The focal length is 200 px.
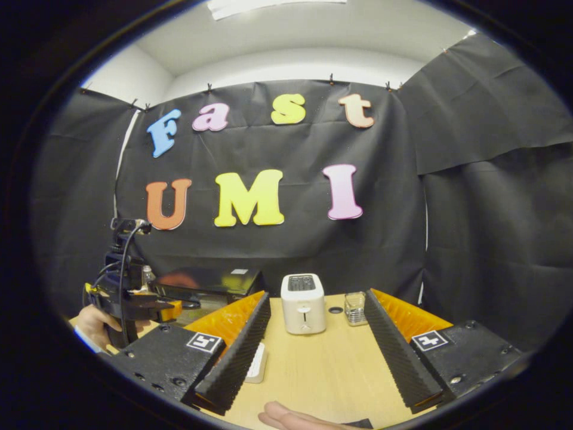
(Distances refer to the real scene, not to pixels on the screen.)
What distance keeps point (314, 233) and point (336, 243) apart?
0.404ft

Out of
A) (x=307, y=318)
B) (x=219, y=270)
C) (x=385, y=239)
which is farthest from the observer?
(x=385, y=239)

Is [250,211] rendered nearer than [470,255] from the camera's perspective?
No

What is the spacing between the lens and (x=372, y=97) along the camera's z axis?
0.911m

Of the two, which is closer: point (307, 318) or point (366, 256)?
point (307, 318)

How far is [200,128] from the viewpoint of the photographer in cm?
94.3

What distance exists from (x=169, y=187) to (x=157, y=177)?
110 mm

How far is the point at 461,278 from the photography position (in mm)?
507

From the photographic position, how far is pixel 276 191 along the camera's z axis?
0.932 meters

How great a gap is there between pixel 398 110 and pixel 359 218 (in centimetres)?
84.8

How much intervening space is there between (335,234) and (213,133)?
92.0cm

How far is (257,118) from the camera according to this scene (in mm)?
958

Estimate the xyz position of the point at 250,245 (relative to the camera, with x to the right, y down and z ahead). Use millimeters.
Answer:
(-176, 166, 921)

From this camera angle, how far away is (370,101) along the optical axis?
91.1 centimetres

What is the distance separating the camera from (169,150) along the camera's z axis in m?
0.921

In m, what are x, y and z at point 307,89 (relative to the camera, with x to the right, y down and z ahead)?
(0.097, -0.890, 0.959)

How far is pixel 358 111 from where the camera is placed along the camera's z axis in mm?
910
